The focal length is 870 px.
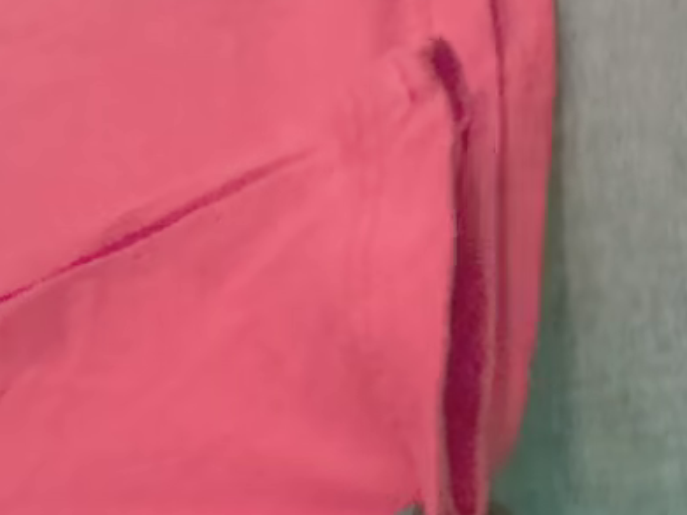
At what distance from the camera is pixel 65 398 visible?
0.508 feet

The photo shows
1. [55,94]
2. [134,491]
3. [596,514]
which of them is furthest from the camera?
[55,94]

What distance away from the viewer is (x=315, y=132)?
16.3 centimetres

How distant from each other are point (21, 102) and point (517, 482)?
0.500ft

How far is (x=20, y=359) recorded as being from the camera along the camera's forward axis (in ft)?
0.540

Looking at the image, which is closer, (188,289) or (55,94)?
(188,289)

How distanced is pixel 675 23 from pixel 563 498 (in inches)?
3.26

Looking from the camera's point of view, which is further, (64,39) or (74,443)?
(64,39)

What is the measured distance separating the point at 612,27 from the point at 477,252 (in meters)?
0.051

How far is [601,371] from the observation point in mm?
116

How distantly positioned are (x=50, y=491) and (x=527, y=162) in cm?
9.3

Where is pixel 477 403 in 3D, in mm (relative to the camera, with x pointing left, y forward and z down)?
(-18, 113, 19)

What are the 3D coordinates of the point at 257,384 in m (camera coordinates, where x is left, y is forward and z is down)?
(0.013, 0.136, 0.020)

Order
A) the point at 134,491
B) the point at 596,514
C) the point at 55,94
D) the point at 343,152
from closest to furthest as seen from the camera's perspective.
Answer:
the point at 596,514 < the point at 134,491 < the point at 343,152 < the point at 55,94

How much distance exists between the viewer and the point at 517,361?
0.119 metres

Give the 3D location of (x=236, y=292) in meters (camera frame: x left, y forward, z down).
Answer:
(0.018, 0.150, 0.006)

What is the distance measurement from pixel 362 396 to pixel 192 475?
0.099ft

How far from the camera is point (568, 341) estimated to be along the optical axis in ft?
0.398

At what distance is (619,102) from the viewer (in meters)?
0.142

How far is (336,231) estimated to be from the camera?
145 mm

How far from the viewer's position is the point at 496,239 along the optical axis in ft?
0.431

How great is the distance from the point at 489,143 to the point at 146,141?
0.251ft

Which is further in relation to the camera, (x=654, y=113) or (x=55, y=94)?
(x=55, y=94)
